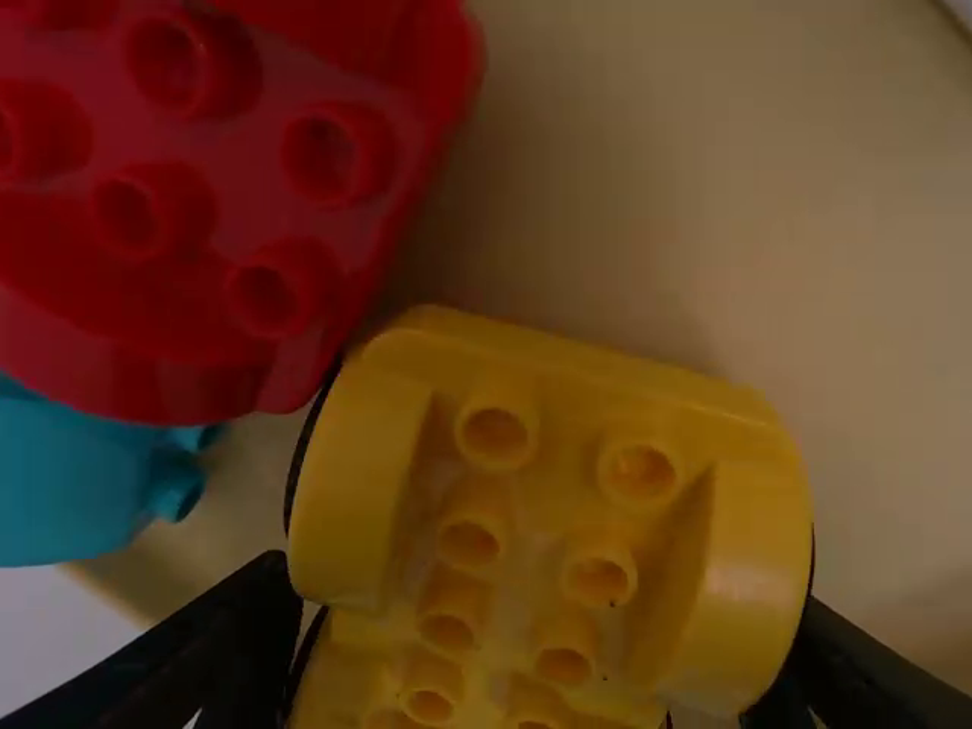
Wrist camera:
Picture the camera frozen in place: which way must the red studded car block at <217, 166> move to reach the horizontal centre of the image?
right
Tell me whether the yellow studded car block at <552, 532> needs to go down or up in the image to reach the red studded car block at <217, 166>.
up
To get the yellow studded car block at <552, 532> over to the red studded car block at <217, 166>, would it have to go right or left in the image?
left
